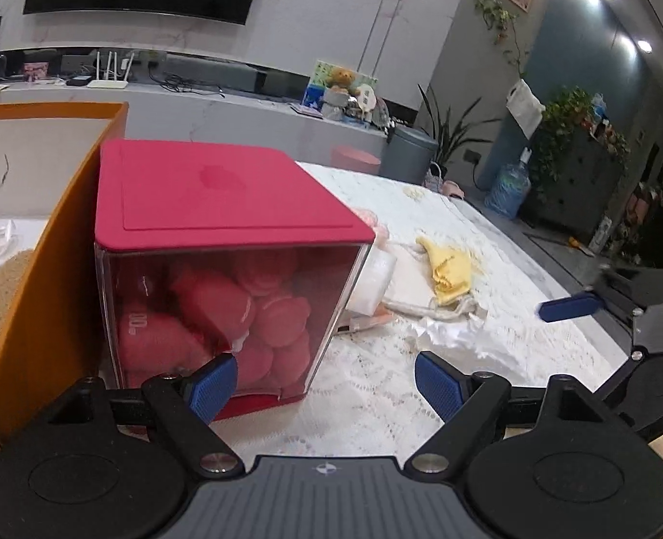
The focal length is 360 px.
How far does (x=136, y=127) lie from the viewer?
1380 mm

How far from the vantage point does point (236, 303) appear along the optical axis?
155mm

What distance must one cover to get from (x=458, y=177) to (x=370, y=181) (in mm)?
2090

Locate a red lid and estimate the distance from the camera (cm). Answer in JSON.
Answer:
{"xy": [222, 195], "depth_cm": 15.7}

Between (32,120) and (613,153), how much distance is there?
386.8cm

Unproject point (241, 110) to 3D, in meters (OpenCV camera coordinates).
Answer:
(-0.412, -0.729, 1.512)

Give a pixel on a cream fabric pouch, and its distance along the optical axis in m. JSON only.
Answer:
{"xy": [408, 282], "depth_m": 0.352}

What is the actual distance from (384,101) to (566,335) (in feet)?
6.235

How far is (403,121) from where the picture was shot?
1.982m

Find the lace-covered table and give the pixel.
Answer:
[373, 414]

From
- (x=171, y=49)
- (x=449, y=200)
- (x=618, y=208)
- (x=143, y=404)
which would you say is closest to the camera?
(x=143, y=404)

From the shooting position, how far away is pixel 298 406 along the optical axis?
0.715 ft

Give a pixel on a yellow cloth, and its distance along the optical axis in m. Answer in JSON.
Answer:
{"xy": [448, 268], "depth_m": 0.363}

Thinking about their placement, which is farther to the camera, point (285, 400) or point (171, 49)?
point (171, 49)

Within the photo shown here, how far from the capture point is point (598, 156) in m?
2.474

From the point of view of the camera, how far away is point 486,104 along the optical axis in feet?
7.098

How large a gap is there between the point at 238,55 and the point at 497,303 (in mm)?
1745

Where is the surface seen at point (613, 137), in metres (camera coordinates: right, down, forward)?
(2.690, -1.252, 2.485)

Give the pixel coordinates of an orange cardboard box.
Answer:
(35, 287)

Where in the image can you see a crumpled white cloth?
[460, 341]

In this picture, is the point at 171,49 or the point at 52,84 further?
the point at 171,49

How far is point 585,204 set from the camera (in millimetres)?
2772

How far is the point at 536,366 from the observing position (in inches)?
12.92
